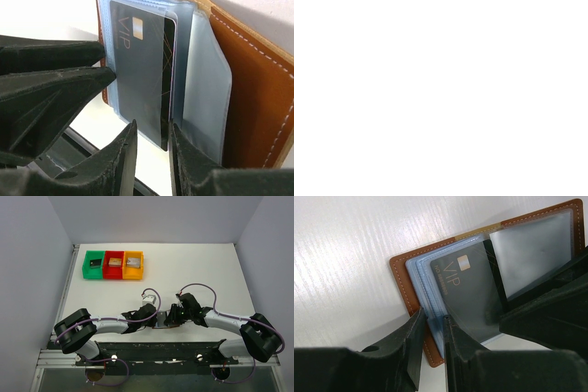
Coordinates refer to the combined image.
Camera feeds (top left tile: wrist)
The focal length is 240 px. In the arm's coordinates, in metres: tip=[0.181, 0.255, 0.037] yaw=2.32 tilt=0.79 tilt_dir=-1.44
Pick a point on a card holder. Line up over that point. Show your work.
Card holder: pixel (253, 90)
Going straight down, the gripper lands at: (157, 125)
Offset right in the image ≈ 0.054 m
Offset up in the image ≈ 0.039 m
Image right, in the arm's axes = (cos(yaw), sin(yaw)) = (cos(2.32), sin(2.32)) = (-0.681, 0.732)
Image up, in the arm's axes = (-sin(yaw), cos(yaw)) = (-0.732, -0.681)
Move = offset right × image right + offset up × image up = 0.054 × (-0.681, 0.732) + 0.039 × (-0.732, -0.681) = (-0.065, 0.013) m
Goal = tip + move = (0.181, 0.255) + (-0.065, 0.013) = (0.116, 0.268) m
Length of the move = √((-0.065)² + 0.013²) = 0.066 m
Lined up already (within 0.02 m)? 0.066 ≥ 0.02, so no
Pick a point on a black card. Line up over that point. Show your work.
Black card: pixel (139, 64)
Going straight down, the gripper lands at: (157, 125)
Offset right in the image ≈ -0.012 m
Offset up in the image ≈ 0.038 m
Image right, in the arm's axes = (cos(yaw), sin(yaw)) = (cos(2.32), sin(2.32)) = (-0.681, 0.732)
Image up, in the arm's axes = (-sin(yaw), cos(yaw)) = (-0.732, -0.681)
Move = offset right × image right + offset up × image up = -0.012 × (-0.681, 0.732) + 0.038 × (-0.732, -0.681) = (-0.020, -0.035) m
Goal = tip + move = (0.181, 0.255) + (-0.020, -0.035) = (0.161, 0.220) m
Length of the move = √((-0.020)² + (-0.035)²) = 0.040 m
Lined up already (within 0.02 m)? 0.040 ≥ 0.02, so no
